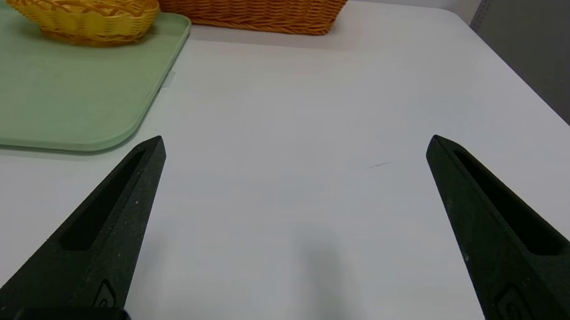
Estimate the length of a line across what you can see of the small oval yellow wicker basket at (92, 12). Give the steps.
Actual size ≈ 14.7 cm
Opposite edges: (13, 8), (159, 8)
Size in the image = 159 - 13 = 146 px
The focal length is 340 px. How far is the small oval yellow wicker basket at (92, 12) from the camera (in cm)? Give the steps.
Depth = focal length · actual size / size in the image = 340 · 14.7 / 146 = 34.2 cm
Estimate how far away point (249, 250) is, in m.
0.204
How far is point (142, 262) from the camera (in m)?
0.194
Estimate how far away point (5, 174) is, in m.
0.236
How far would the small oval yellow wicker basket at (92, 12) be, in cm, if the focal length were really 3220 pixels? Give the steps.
Depth = focal length · actual size / size in the image = 3220 · 14.7 / 146 = 324.2 cm
